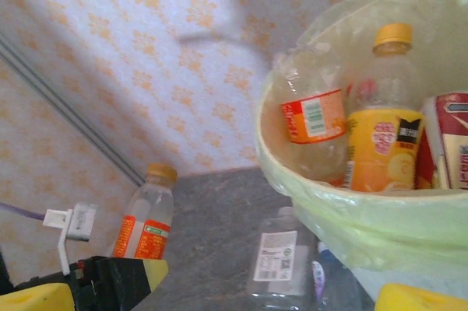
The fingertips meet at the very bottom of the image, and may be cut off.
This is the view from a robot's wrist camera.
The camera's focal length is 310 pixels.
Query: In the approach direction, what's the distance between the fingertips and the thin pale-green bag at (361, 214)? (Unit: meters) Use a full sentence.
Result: For the fingertips to be even with the thin pale-green bag at (361, 214), the arm must advance 0.082 meters.
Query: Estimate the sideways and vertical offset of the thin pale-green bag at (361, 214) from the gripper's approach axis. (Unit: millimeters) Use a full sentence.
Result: Aligning the claw with the thin pale-green bag at (361, 214) in the end effector's frame takes 80 millimeters right and 21 millimeters down.
